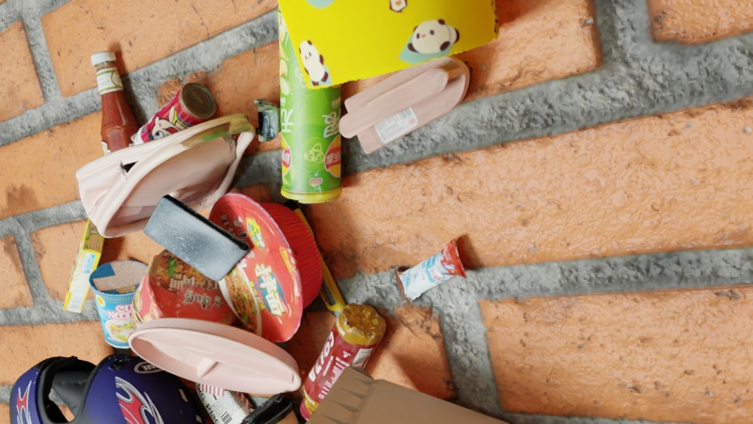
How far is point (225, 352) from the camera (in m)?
1.106
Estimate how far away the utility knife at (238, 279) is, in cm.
115.8
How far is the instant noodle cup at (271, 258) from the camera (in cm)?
106.5
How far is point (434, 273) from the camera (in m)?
0.930
